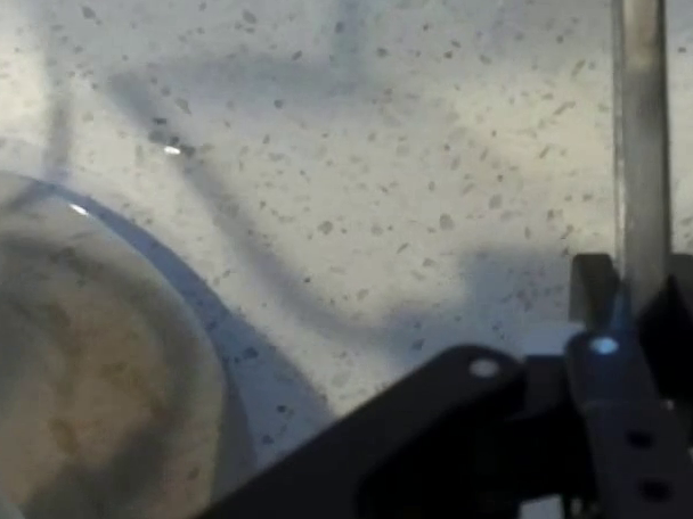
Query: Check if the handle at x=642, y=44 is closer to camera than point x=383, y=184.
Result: Yes.
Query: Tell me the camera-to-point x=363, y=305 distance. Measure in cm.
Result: Roughly 21.1 centimeters.
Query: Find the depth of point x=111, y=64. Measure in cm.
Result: Roughly 20.8 centimeters.
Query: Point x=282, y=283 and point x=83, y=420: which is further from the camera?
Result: Point x=282, y=283.
